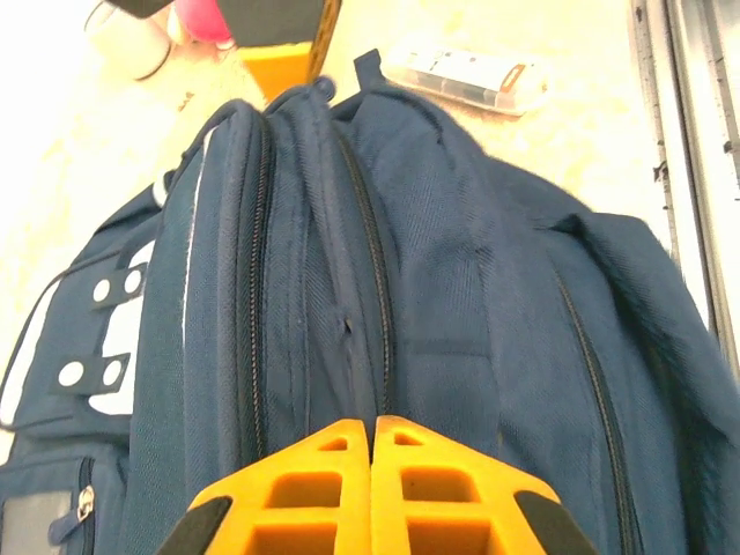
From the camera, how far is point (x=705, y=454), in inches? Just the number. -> 5.3
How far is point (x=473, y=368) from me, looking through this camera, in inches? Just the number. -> 4.8
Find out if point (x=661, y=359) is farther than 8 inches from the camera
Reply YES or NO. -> NO
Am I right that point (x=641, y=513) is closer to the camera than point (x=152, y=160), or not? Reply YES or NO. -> YES
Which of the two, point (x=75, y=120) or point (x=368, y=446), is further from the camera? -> point (x=75, y=120)
